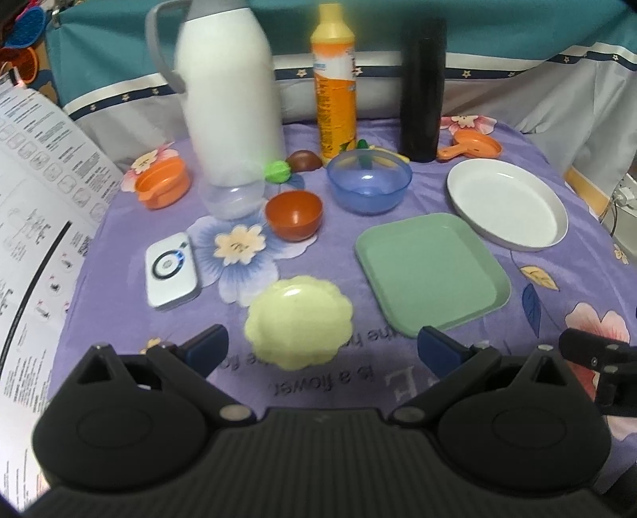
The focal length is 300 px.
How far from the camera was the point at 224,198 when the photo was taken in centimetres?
38.6

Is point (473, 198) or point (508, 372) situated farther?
point (473, 198)

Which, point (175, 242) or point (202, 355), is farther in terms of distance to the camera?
point (175, 242)

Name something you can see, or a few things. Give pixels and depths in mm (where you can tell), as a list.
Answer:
- white round plate (508, 203): 342 mm
- paper sheet (36, 199)
- clear bowl (233, 199)
- small orange-brown bowl (294, 215): 333 mm
- green square plate (432, 271): 284 mm
- blue bowl (368, 181): 386 mm

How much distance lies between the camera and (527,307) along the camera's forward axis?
9.44 inches

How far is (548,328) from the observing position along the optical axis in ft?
0.72

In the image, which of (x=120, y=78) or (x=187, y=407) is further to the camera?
(x=120, y=78)

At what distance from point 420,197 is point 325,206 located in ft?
0.41

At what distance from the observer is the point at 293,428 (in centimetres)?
5.5

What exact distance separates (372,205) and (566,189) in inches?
14.51

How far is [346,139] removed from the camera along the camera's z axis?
1.225ft

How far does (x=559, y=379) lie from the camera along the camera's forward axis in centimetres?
6.3

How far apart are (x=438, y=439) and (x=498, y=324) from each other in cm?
23.3

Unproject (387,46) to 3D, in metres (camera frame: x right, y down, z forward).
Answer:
(0.101, -0.321, 0.366)

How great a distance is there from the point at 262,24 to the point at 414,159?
0.31 m

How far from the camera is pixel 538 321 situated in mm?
228

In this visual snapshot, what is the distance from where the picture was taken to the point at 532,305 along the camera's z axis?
24.0 centimetres

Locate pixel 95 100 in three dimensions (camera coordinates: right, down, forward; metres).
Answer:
(-0.463, -0.317, 0.412)
